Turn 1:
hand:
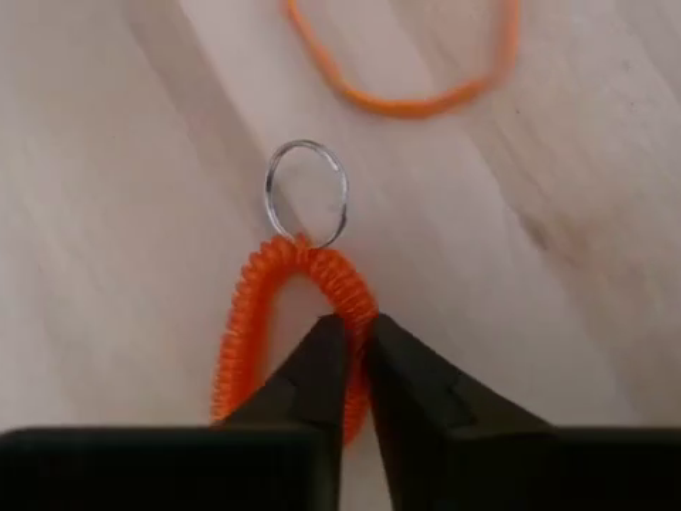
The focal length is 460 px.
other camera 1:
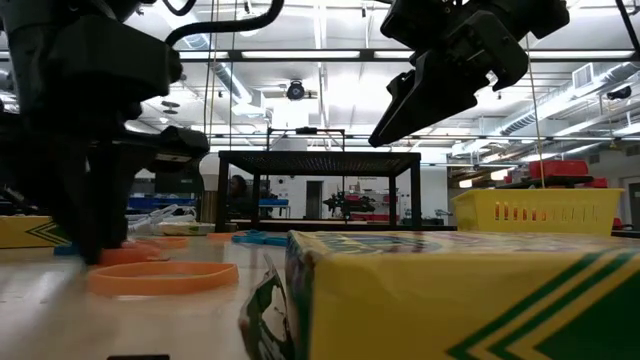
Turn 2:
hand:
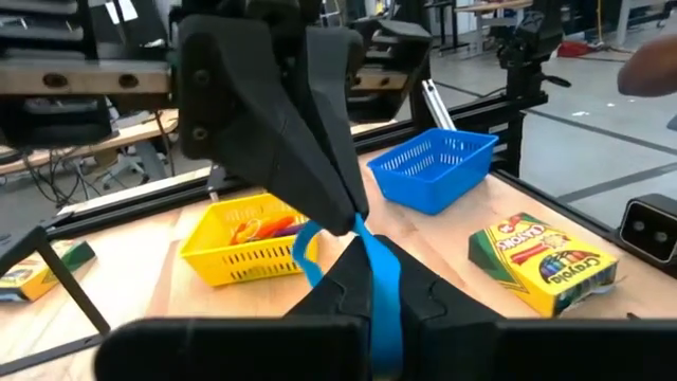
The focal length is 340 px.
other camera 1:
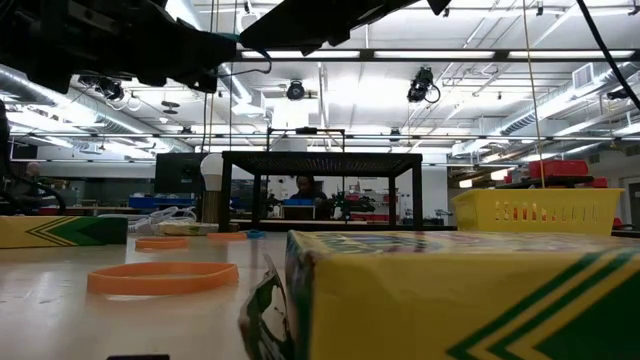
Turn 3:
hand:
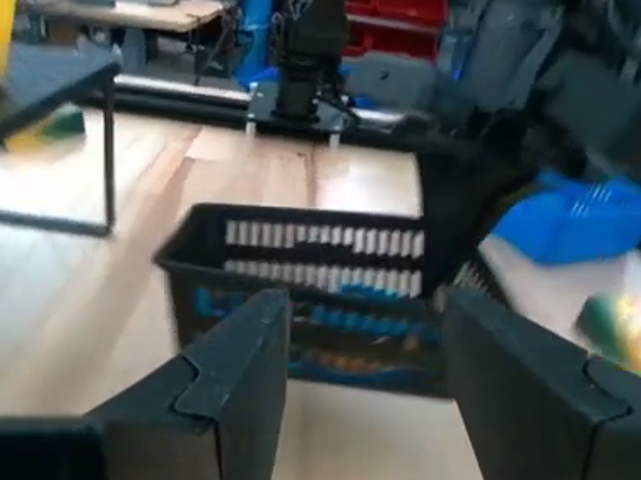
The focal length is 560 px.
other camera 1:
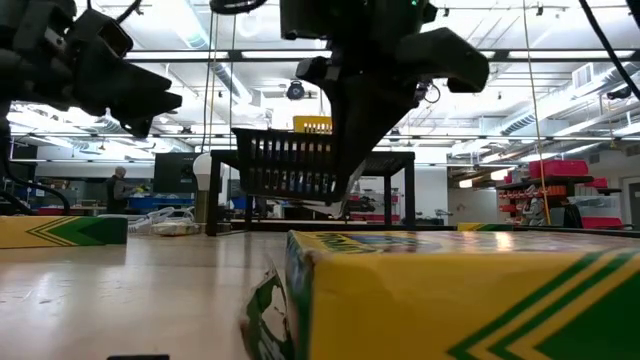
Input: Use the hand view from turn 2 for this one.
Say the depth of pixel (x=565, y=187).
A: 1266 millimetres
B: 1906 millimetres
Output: B
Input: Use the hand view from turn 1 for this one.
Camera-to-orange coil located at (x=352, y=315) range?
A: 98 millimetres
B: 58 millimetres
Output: A
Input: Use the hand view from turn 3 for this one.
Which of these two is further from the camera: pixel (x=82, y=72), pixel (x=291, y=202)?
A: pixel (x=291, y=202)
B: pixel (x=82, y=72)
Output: A
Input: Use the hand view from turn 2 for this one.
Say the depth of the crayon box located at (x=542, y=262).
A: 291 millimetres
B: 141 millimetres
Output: A
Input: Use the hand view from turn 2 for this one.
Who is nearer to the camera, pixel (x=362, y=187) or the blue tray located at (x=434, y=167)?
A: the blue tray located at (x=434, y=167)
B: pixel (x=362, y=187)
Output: B
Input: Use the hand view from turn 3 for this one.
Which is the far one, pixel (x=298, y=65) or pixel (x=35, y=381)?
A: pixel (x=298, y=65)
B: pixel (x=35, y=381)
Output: A
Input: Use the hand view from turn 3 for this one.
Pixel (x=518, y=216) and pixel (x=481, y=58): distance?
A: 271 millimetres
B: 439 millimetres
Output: A
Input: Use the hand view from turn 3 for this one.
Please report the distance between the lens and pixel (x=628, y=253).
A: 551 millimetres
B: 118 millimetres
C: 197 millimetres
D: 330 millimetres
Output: A
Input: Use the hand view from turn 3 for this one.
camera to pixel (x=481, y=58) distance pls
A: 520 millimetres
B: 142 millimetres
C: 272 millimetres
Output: C
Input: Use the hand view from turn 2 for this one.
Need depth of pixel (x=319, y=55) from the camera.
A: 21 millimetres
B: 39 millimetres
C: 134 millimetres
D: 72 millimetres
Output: C
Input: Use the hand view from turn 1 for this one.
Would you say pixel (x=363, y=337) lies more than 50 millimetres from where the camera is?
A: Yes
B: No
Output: A
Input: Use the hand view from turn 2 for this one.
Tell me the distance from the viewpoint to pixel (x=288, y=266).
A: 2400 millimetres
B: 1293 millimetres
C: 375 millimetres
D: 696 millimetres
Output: C
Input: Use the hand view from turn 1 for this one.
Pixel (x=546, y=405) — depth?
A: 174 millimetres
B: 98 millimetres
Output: B
